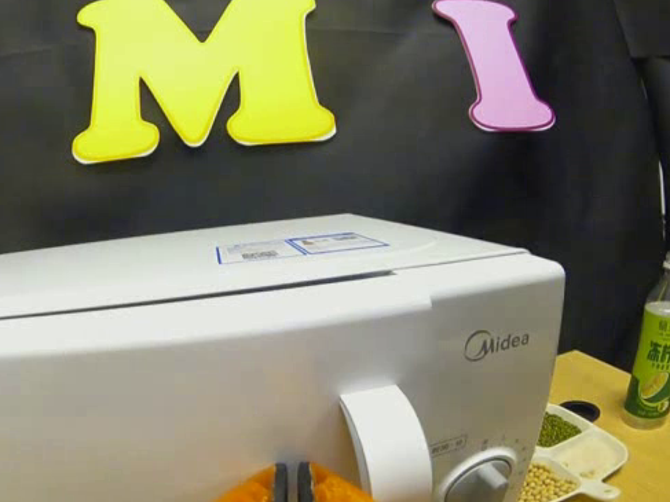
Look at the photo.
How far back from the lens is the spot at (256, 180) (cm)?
The depth is 55.2 cm.

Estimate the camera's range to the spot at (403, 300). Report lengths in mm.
Approximately 137 mm.

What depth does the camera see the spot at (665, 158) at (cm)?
67.9 cm or so.

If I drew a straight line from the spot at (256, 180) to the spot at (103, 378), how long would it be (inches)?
Looks like 18.4 in.

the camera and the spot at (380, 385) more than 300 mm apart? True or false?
false

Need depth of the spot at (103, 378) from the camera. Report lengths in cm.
About 10.9 cm from the camera.

